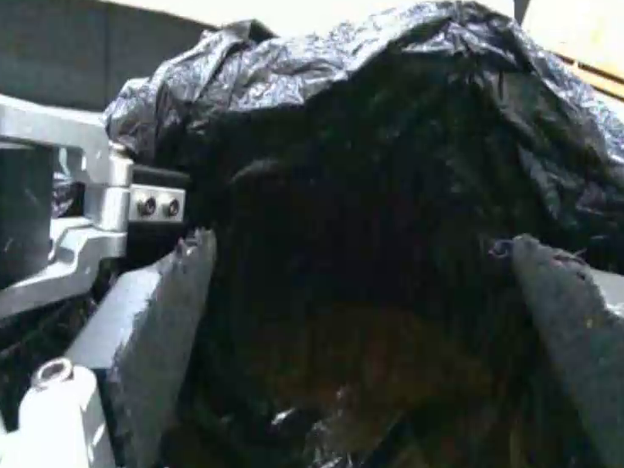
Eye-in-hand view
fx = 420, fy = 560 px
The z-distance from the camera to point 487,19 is 4.7 in.
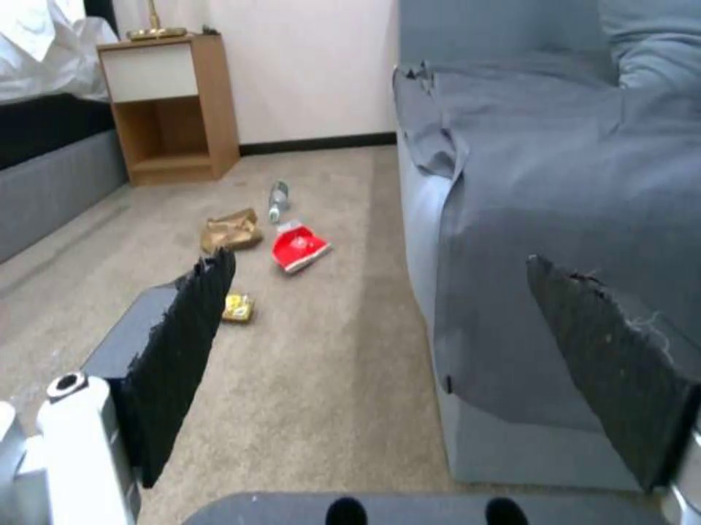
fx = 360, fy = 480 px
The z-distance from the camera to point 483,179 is 12.5 in.
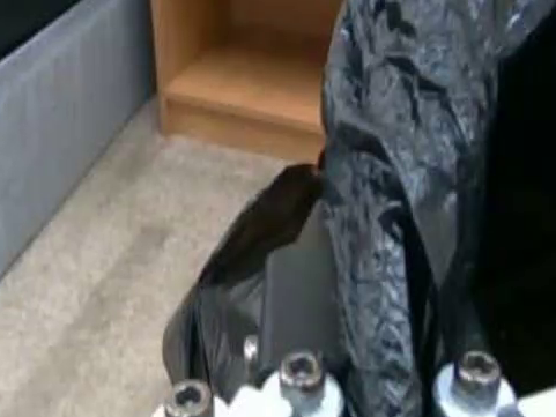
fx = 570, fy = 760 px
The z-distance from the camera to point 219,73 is 41.6 in.
